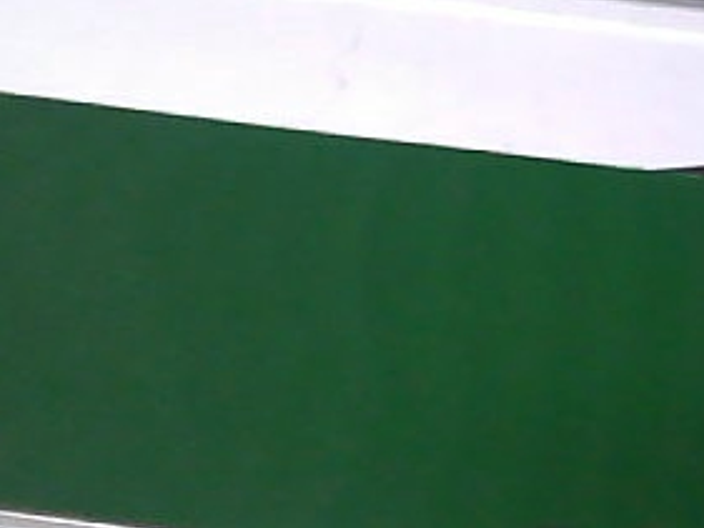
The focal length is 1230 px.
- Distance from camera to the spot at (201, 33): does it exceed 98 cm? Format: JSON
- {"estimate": false}
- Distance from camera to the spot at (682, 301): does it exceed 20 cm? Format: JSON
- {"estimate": true}
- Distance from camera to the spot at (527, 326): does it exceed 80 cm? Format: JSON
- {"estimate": false}
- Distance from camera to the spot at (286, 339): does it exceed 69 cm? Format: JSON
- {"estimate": false}
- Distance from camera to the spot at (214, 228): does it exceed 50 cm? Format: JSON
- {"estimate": false}
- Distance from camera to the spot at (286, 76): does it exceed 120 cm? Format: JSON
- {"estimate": false}
